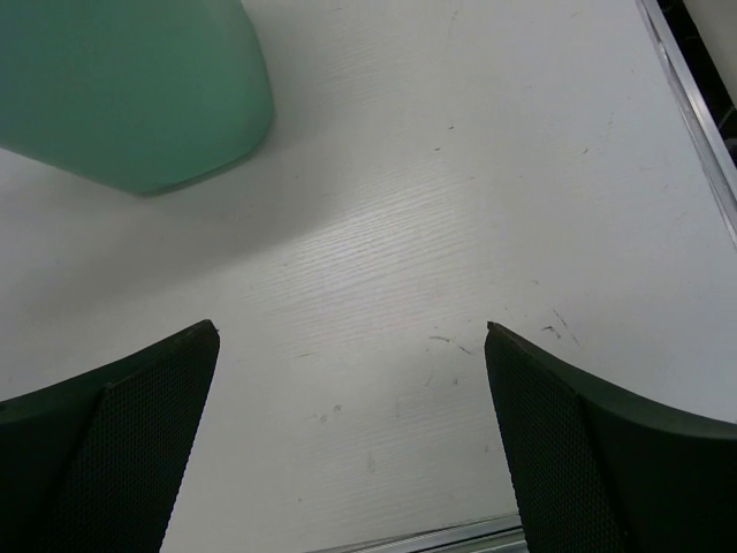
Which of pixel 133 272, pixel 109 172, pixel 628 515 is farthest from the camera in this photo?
pixel 133 272

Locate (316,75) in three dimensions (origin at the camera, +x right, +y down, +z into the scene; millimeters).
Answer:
(-49, -192, 413)

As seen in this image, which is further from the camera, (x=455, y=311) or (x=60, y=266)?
(x=60, y=266)

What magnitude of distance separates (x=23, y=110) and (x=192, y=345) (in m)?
0.242

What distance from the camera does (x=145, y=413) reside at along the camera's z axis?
10.2 centimetres

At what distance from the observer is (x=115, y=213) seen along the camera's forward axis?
435 mm

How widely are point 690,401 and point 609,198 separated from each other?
162mm

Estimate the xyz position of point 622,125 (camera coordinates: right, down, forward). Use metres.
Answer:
(0.204, -0.127, 0.359)

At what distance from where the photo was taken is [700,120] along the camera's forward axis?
0.352 m

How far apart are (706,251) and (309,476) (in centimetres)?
35.7

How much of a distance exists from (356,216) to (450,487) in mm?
233

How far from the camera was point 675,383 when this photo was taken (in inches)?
13.01

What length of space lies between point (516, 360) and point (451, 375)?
9.75 inches

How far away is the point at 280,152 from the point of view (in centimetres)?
41.0

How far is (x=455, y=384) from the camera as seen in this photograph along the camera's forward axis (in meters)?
0.358

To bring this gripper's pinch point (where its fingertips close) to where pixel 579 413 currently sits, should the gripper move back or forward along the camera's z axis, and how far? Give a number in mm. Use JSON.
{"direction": "back", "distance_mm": 65}

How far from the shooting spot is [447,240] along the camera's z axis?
0.373 metres

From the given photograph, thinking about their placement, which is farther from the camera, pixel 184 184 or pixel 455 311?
pixel 184 184

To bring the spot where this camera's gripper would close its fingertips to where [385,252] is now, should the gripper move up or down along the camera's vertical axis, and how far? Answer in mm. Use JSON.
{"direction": "up", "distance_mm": 42}

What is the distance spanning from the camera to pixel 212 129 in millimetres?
352

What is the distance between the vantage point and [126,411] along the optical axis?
94 mm

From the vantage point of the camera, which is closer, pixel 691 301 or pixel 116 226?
pixel 691 301

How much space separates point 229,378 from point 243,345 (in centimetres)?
3.1

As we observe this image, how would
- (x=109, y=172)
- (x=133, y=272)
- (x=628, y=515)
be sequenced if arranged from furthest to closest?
(x=133, y=272) → (x=109, y=172) → (x=628, y=515)

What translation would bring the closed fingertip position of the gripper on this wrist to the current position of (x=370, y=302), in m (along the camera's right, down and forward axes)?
(0.007, -0.001, 0.229)

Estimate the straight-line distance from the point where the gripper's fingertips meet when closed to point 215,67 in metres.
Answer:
0.239

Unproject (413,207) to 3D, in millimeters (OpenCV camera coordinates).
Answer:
(38, -64, 381)
